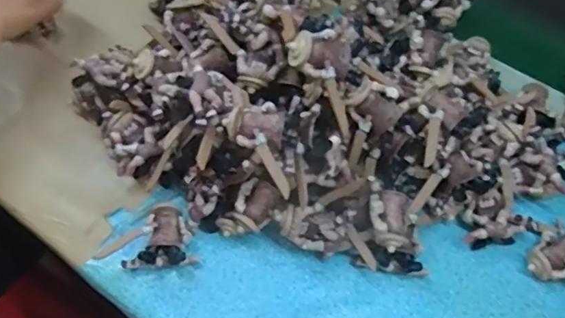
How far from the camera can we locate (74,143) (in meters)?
0.533

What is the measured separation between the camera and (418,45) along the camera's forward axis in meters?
0.521

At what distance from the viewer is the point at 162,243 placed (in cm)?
45.8

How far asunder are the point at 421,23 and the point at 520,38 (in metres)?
0.522

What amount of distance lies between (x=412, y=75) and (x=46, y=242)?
0.385 metres

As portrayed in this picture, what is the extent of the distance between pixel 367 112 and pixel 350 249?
0.123m

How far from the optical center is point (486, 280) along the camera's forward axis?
0.463 metres

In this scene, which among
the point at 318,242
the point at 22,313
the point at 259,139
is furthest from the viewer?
the point at 22,313

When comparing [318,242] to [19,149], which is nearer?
[318,242]

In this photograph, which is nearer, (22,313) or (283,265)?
(283,265)

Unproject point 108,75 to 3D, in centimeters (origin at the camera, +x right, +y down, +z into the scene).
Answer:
(-15.8, -7.6, 48.7)

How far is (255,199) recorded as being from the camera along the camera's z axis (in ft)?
1.498

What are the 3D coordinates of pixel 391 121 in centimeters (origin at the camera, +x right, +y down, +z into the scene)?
(8.9, -3.1, 43.4)

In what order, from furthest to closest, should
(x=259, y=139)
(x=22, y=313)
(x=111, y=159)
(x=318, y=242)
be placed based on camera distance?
1. (x=22, y=313)
2. (x=111, y=159)
3. (x=318, y=242)
4. (x=259, y=139)

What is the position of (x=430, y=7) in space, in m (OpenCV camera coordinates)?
(0.168, -0.171, 0.603)

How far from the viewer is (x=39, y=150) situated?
1.754 ft

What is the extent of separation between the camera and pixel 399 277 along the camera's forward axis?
46.5cm

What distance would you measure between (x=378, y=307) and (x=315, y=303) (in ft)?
0.179

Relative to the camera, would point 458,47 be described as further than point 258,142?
Yes

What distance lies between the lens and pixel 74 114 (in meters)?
0.550

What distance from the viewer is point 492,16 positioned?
95.3 cm

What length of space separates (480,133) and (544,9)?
0.543 metres

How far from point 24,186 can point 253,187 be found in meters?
0.228
